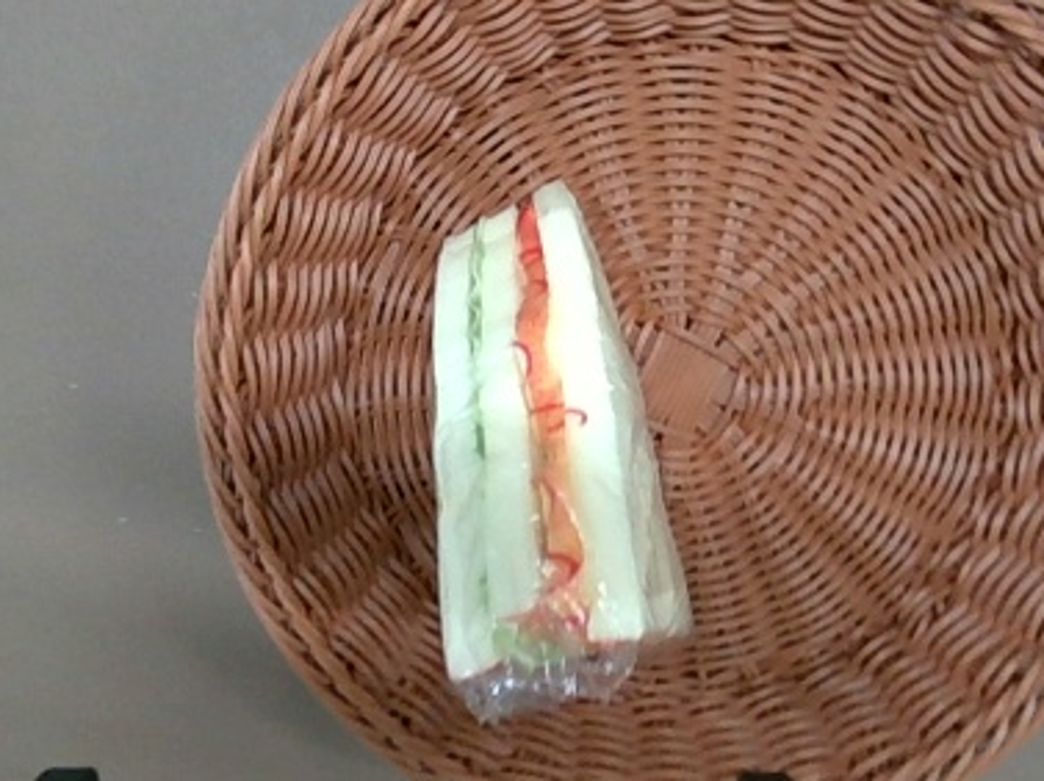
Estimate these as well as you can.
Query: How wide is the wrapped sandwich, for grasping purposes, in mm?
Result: The estimated width of the wrapped sandwich is 56 mm.
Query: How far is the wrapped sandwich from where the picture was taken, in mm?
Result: The wrapped sandwich appears at a camera distance of 257 mm.
